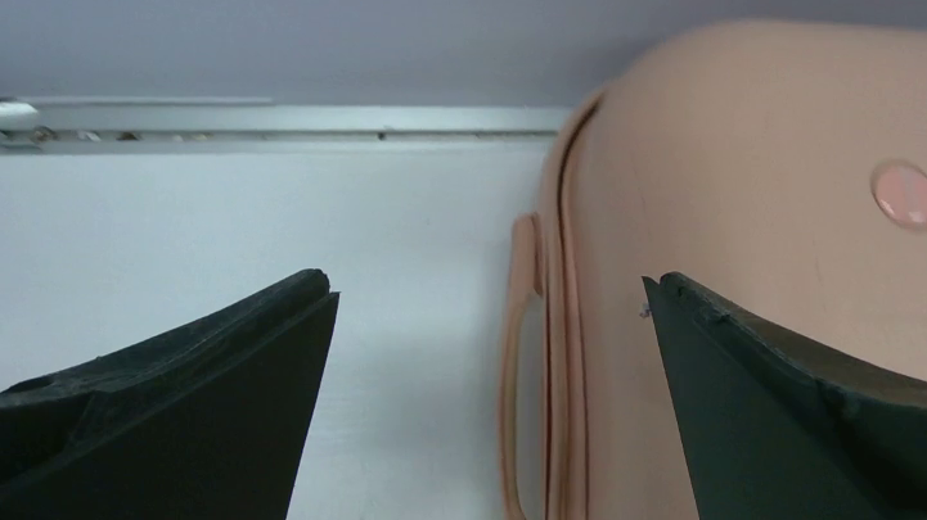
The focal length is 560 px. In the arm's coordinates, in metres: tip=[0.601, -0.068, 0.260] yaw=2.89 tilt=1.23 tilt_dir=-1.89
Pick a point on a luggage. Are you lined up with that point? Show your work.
Luggage: pixel (811, 163)
Where the gripper would land, going straight down: (443, 359)
Error right in the picture: about 0.121 m
Error up in the picture: about 0.054 m
Picture right, in the arm's axes = (cos(yaw), sin(yaw)) = (cos(2.89), sin(2.89)) = (-0.969, 0.249)
Picture up, in the arm's axes = (-sin(yaw), cos(yaw)) = (-0.249, -0.969)
Move = error right * picture right + error up * picture up = 0.121 * (-0.969, 0.249) + 0.054 * (-0.249, -0.969) = (-0.131, -0.022) m
New position = tip + move = (0.601, -0.068) + (-0.131, -0.022) = (0.470, -0.090) m
Distance to move = sqrt((-0.131)^2 + (-0.022)^2) = 0.133 m
Lined up (within 0.02 m)? 0.133 >= 0.02, so no
